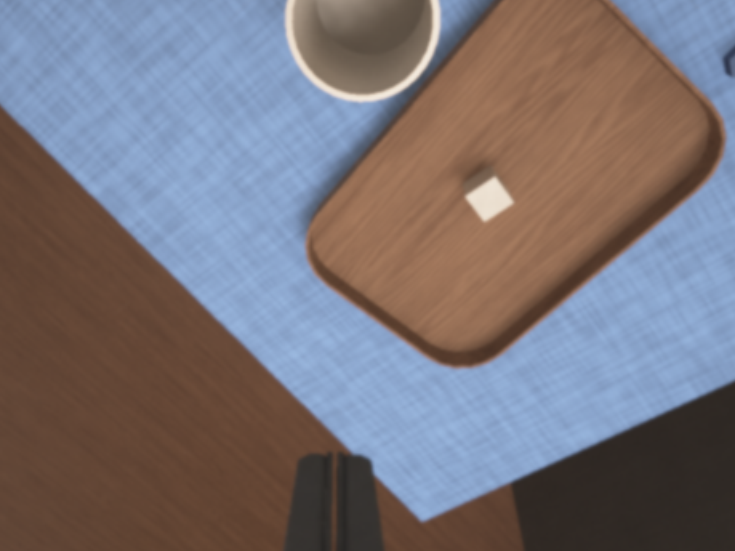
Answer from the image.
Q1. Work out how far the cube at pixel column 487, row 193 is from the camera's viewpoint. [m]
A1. 0.430 meters

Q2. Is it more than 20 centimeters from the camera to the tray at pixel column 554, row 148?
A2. yes

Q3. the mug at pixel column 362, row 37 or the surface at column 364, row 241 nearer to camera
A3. the mug at pixel column 362, row 37

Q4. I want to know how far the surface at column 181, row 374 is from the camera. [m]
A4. 1.511 meters

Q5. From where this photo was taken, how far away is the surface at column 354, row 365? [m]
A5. 0.539 meters

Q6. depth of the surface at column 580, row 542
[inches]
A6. 31.7 inches

